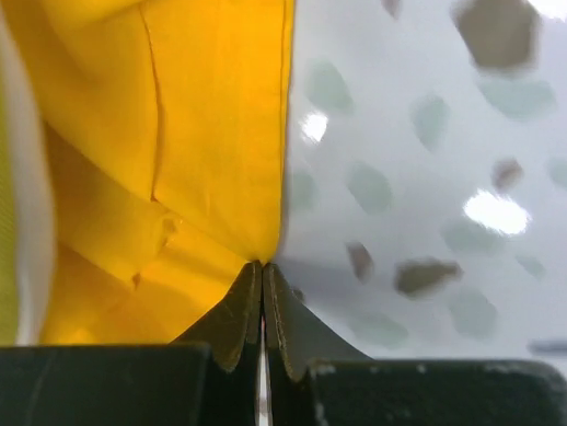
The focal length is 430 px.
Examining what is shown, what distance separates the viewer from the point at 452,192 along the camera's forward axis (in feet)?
0.394

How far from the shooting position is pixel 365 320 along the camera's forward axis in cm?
14.8

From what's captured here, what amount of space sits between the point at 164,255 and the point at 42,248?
46 mm

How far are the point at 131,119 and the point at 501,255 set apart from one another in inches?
4.56

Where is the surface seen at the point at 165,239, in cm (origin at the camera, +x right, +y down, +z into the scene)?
(-4.2, 0.9, 15.1)

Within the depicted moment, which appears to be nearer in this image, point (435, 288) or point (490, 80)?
point (490, 80)

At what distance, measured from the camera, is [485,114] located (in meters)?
0.109

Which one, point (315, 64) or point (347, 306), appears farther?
point (347, 306)

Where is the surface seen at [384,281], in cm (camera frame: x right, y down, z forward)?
(3.2, 2.2, 13.9)

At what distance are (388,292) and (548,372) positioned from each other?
4.29 inches

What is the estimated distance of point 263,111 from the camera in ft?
0.400

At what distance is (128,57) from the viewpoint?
12.4 cm

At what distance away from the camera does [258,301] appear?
0.355ft

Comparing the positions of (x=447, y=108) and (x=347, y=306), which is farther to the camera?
(x=347, y=306)

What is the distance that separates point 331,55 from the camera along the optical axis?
0.372ft

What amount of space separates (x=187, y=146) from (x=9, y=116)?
0.050m

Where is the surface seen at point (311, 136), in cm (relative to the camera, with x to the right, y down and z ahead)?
(0.8, -2.2, 12.5)

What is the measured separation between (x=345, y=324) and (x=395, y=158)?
0.063m

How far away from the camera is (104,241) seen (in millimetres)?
148

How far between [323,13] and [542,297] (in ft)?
0.330

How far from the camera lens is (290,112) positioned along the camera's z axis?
12.3 cm
